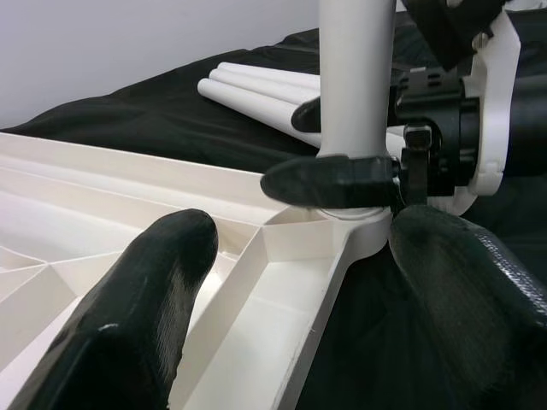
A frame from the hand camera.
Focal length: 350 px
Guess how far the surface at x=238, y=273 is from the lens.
19.1 centimeters
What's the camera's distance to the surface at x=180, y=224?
8.6 centimeters
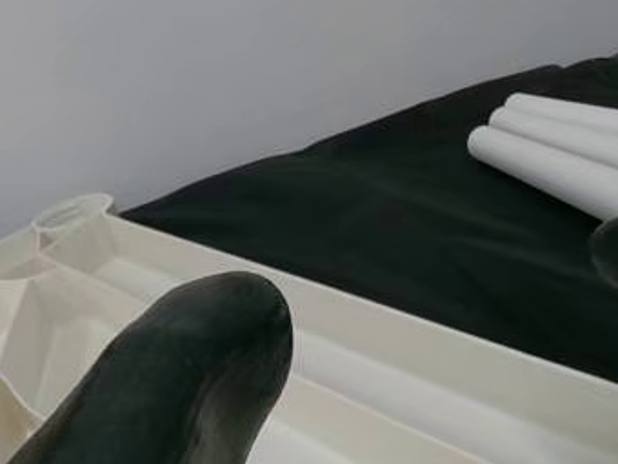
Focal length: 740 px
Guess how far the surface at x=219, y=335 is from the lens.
8.3 centimeters
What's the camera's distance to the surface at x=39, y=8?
51.1 centimeters
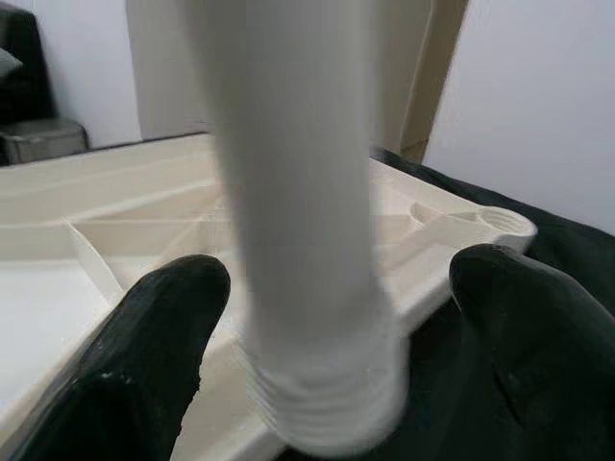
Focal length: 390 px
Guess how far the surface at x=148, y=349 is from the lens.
6.4 centimeters
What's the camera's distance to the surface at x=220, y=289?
9.3 centimeters
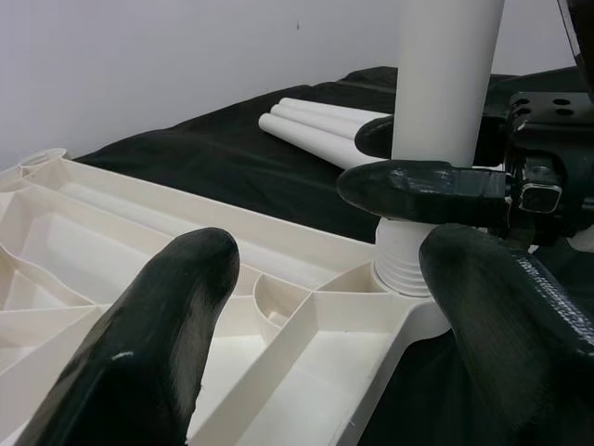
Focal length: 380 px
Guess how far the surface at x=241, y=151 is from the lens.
50.2 centimeters
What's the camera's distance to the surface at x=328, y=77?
73.0 centimeters
